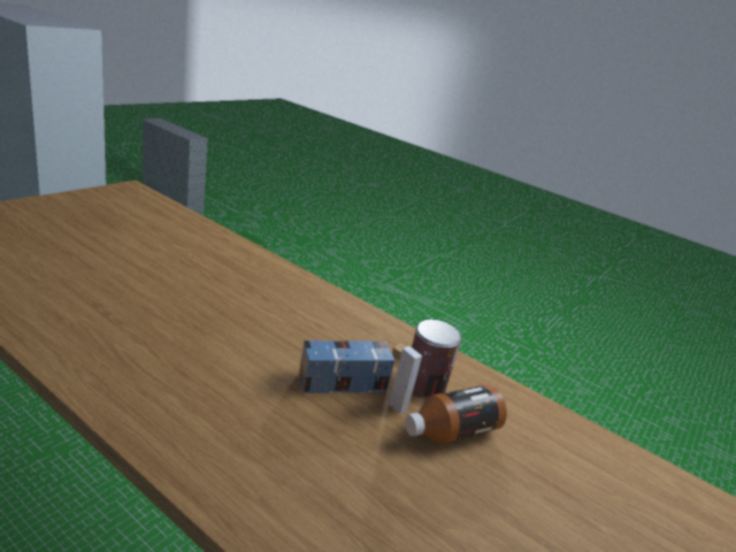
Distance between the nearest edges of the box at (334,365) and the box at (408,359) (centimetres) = 2.4 centimeters
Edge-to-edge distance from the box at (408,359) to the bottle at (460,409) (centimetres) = 2.6 centimeters
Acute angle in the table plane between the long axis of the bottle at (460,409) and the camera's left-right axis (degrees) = 27°
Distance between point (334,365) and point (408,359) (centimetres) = 11.6 centimeters
